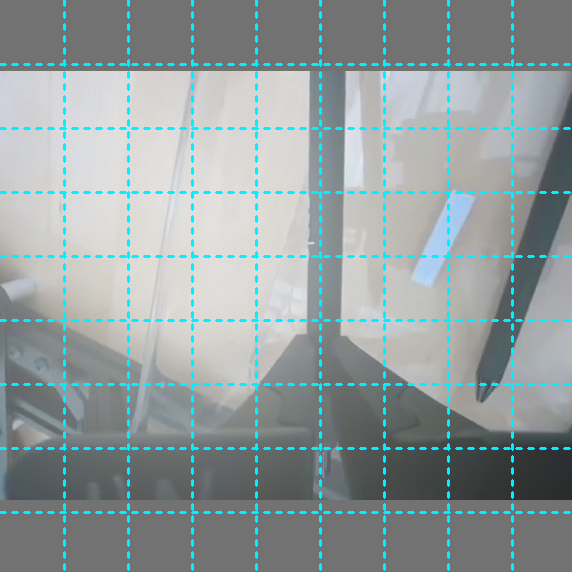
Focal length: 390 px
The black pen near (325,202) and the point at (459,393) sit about 0.12 m from each other.
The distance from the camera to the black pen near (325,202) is 0.10 m.
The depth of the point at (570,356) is 0.16 m.
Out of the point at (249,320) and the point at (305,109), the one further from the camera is the point at (249,320).
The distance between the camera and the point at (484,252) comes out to 0.15 m.
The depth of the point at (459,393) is 0.17 m.
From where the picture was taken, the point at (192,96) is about 0.17 m away.
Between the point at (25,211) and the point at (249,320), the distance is 0.15 m.
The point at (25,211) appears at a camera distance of 0.22 m.
